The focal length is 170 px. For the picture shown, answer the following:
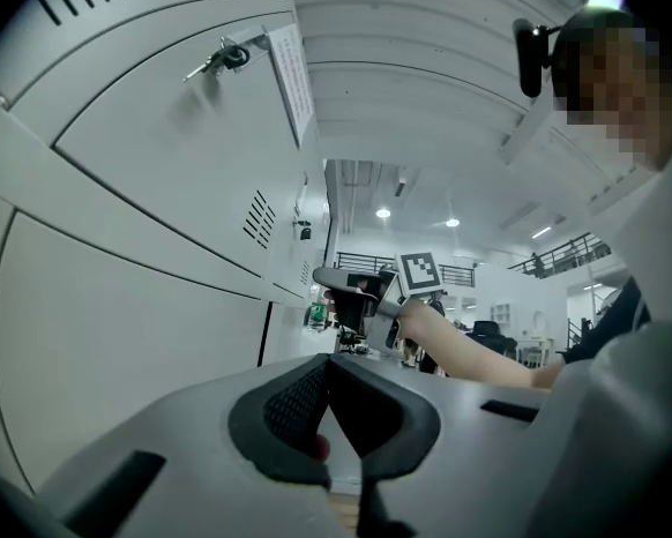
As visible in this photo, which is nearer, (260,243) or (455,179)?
(260,243)

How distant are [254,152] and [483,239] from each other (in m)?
7.85

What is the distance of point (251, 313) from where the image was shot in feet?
0.72

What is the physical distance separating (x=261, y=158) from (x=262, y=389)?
244 millimetres

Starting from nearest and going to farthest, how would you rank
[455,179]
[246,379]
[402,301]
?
[246,379], [402,301], [455,179]

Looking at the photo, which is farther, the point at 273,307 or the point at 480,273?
the point at 480,273

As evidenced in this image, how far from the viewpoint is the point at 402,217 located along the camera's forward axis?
5.59m

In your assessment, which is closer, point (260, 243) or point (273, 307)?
point (260, 243)

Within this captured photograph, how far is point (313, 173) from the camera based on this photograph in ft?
1.46

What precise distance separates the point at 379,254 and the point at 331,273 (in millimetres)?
5986

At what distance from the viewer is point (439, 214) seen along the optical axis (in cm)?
507.6

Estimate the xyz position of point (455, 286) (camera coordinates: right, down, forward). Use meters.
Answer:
(4.345, 0.652, 5.679)

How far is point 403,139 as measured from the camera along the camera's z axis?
1120mm

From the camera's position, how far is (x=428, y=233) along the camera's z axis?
5934 millimetres

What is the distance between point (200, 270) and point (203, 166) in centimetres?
8.8

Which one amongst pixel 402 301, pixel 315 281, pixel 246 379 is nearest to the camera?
pixel 246 379

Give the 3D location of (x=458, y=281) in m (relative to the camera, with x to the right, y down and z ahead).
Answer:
(4.601, 0.456, 5.812)

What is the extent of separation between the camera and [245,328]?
0.679ft

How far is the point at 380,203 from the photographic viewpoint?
5.25 meters

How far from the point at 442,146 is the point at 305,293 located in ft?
5.01

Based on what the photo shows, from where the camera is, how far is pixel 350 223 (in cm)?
610.3

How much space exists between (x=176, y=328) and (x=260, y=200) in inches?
6.99

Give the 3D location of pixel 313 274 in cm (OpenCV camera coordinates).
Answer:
(-3.5, 0.8, 27.3)
